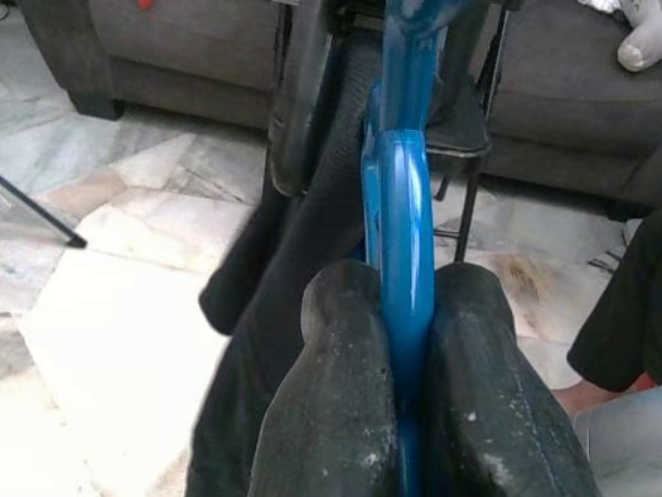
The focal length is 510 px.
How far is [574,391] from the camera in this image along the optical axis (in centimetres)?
81.9

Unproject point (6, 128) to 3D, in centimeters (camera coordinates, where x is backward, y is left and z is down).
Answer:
(-140.6, 87.2, -32.3)

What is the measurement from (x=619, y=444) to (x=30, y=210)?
1.11 metres

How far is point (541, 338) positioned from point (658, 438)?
2.657 ft

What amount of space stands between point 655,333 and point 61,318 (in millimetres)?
1006

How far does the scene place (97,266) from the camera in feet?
3.55

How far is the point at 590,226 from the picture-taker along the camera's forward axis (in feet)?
4.29

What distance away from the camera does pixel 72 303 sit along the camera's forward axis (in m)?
1.01

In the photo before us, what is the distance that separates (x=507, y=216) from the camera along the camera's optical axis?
1305 millimetres

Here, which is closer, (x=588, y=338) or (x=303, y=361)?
(x=303, y=361)

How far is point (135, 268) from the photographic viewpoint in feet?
3.57

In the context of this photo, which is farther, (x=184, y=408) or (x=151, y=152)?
(x=151, y=152)

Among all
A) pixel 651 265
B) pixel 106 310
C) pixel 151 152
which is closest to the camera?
pixel 651 265

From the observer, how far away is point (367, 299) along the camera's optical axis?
8.0 cm

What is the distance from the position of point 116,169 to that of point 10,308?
0.46 meters

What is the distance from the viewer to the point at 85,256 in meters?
1.10

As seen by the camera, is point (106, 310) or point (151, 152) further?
point (151, 152)

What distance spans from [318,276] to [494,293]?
0.03m

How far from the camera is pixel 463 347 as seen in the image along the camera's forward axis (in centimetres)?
6.8

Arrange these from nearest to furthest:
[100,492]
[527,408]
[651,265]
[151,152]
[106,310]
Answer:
[527,408] < [651,265] < [100,492] < [106,310] < [151,152]

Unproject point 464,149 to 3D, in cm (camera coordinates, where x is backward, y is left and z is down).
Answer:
(-79.8, -21.3, -15.7)

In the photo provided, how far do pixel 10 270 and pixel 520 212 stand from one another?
3.929 ft

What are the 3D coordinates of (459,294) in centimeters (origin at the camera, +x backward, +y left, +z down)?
(-8.0, -2.1, 0.7)
